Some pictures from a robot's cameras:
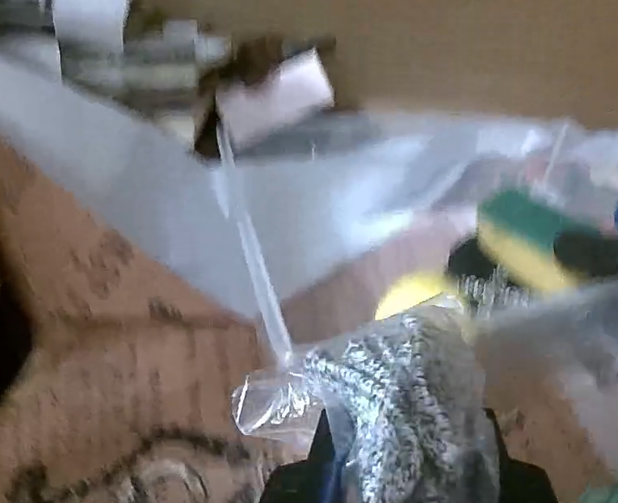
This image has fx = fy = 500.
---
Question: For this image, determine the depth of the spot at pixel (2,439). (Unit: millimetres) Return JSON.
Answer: {"result_mm": 201}

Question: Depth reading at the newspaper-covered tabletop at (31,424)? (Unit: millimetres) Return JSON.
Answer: {"result_mm": 209}

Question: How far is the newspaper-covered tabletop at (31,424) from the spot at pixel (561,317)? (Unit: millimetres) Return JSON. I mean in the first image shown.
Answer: {"result_mm": 258}

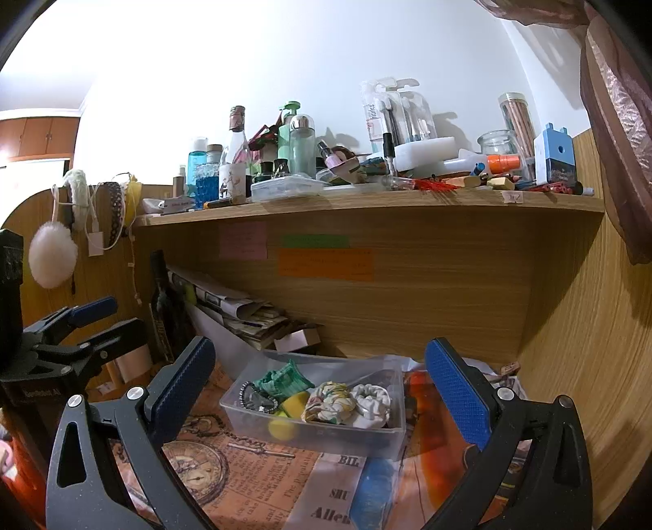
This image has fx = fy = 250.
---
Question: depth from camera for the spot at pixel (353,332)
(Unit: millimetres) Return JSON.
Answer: {"result_mm": 515}

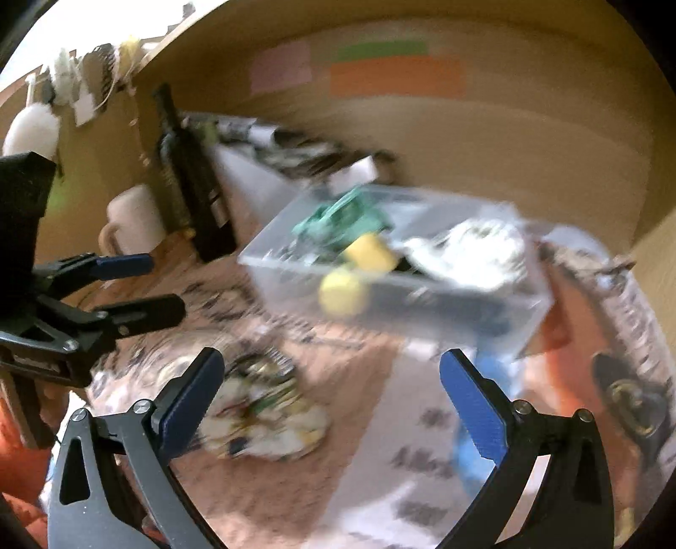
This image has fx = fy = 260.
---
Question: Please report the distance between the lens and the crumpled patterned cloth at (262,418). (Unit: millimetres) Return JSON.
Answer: {"result_mm": 159}

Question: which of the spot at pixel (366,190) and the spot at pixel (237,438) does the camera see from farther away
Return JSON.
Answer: {"result": "spot at pixel (366,190)"}

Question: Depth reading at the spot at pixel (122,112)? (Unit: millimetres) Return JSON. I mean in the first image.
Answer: {"result_mm": 248}

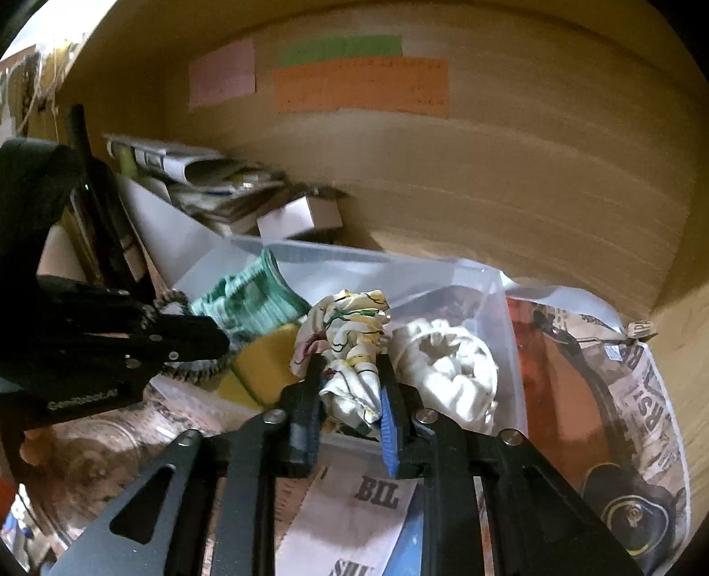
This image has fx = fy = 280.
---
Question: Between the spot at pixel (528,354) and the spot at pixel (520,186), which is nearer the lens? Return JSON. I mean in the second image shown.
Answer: {"result": "spot at pixel (520,186)"}

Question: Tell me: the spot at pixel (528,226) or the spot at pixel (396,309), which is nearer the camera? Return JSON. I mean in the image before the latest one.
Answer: {"result": "spot at pixel (396,309)"}

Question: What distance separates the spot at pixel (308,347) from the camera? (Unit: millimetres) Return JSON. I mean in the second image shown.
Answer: {"result_mm": 498}

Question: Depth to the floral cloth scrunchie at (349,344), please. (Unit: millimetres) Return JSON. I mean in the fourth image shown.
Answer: {"result_mm": 127}

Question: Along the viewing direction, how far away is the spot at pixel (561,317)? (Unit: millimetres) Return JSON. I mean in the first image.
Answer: {"result_mm": 196}

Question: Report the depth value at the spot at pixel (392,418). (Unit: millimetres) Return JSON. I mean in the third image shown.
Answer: {"result_mm": 165}

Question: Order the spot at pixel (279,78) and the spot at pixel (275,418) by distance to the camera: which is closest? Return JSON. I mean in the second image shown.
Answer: {"result": "spot at pixel (275,418)"}

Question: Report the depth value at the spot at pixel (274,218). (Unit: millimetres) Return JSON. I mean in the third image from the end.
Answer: {"result_mm": 535}

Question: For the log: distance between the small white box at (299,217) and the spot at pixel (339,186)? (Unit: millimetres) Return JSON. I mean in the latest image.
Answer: {"result_mm": 75}

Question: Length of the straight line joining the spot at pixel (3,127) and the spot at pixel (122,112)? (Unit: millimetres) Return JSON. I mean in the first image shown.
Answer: {"result_mm": 67}

